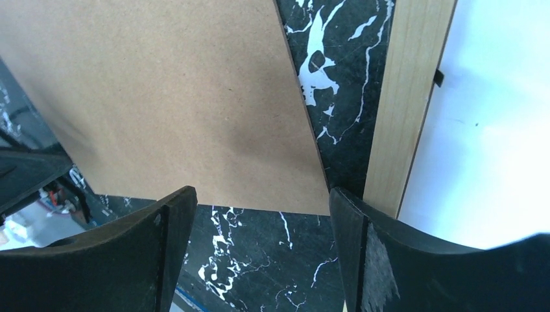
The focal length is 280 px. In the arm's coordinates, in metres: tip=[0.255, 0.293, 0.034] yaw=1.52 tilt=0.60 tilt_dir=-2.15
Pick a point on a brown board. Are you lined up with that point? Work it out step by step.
Brown board: at (157, 79)
Spot straight below the gripper: (279, 173)
Gap right in the picture ≈ -0.085 m
Gap up in the picture ≈ 0.042 m
Picture right, in the arm's axes = (cos(yaw), sin(yaw)) = (cos(1.52), sin(1.52)) = (0.051, 0.999)
Picture up, in the arm's axes = (-sin(yaw), cos(yaw)) = (-0.999, 0.051)
Move = gap right · picture right + gap up · picture up = -0.085 · (0.051, 0.999) + 0.042 · (-0.999, 0.051) = (-0.046, -0.083) m
Target = tip + move = (0.255, 0.293) + (-0.046, -0.083) = (0.209, 0.210) m
Length of the move = √((-0.046)² + (-0.083)²) = 0.095 m
Lined up (within 0.02 m)? 0.095 ≥ 0.02, so no
